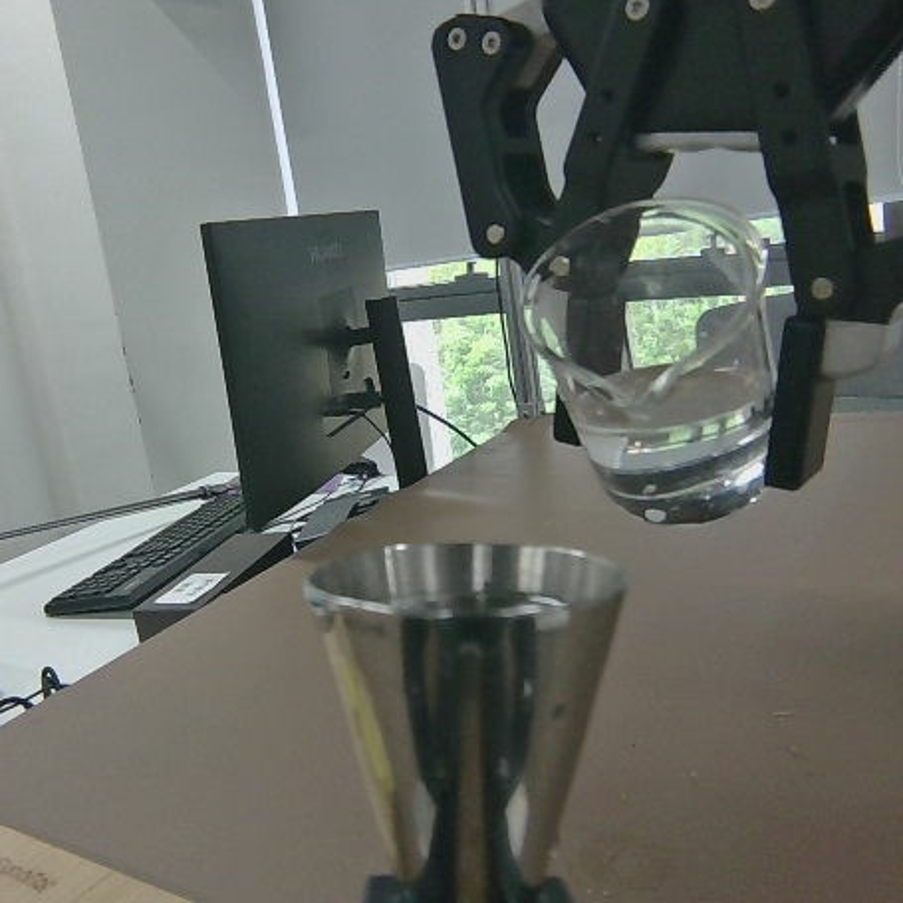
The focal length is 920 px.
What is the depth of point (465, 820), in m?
0.123
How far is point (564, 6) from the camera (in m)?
0.233
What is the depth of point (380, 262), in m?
1.370
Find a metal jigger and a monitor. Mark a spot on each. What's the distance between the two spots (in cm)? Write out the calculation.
Metal jigger: at (465, 649), depth ≈ 11.4 cm
Monitor: at (306, 312), depth ≈ 109.6 cm
Offset in the image plane ≈ 20.5 cm
Depth offset = 109.6 − 11.4 = 98.2 cm
Distance = √(offset in the image plane² + depth offset²) = √(20.5² + 98.2²) = 100.3 cm
